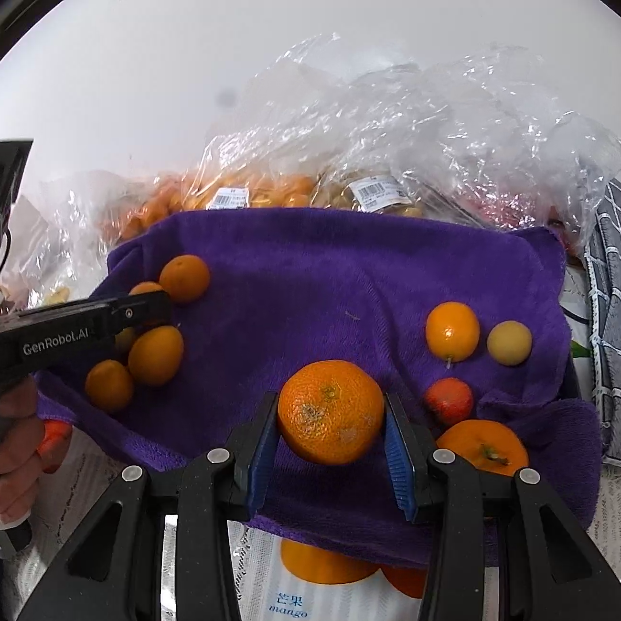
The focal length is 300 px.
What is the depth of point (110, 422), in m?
0.108
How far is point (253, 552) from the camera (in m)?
0.101
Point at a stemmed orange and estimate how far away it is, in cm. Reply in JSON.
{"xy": [483, 447], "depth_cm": 8.6}
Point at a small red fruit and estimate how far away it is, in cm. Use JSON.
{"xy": [448, 401], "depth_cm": 12.4}
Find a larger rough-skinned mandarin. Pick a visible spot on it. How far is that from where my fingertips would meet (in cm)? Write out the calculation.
Where the fingertips would meet: pixel (332, 406), depth ≈ 12.9 cm
Larger rough-skinned mandarin: pixel (330, 412), depth ≈ 9.7 cm
Ahead = object depth - fingertip depth = 9.7 - 12.9 = -3.2 cm
Right of the fingertips ≈ -0.1 cm
Down from the fingertips ≈ -0.7 cm
Distance = √(ahead² + right² + down²) = √((-3.2)² + (-0.1)² + (-0.7)²) = 3.3 cm
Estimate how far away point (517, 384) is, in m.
0.138
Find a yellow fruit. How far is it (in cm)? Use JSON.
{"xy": [509, 343], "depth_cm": 14.2}
